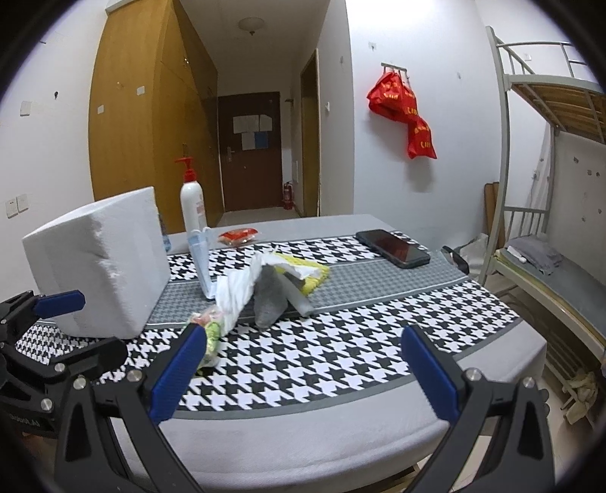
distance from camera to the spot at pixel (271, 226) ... 0.59 m
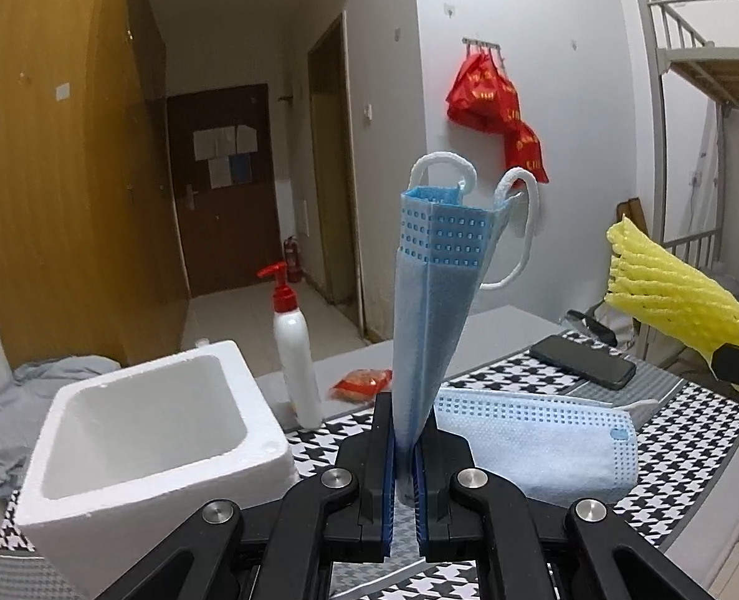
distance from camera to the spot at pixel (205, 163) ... 3.37 m
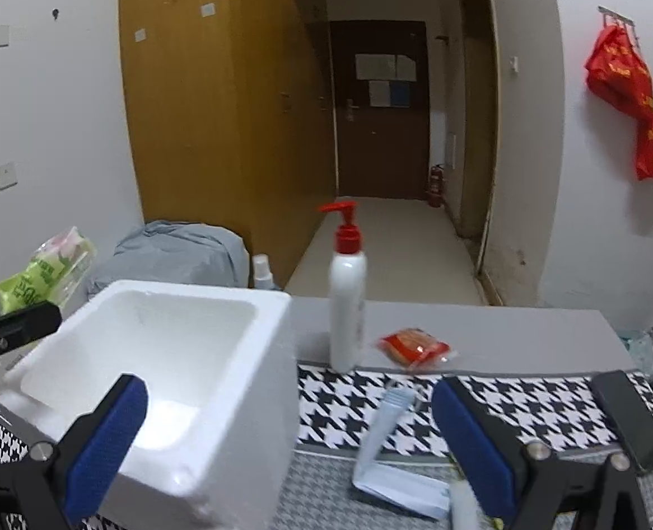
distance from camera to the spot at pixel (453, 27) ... 2.35 m
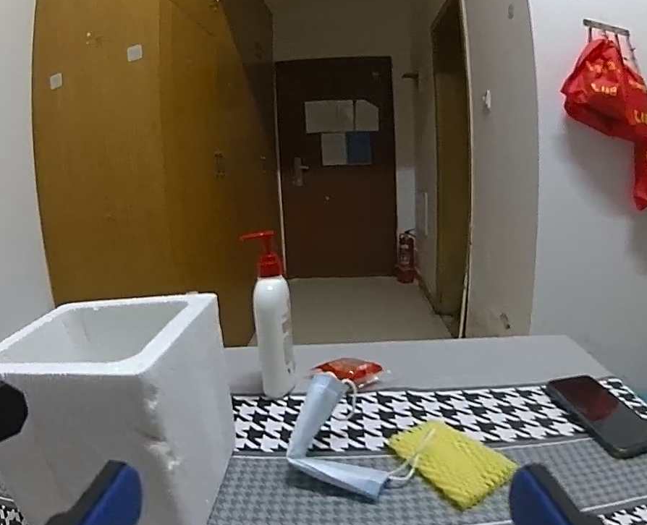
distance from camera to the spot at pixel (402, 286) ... 3.83 m
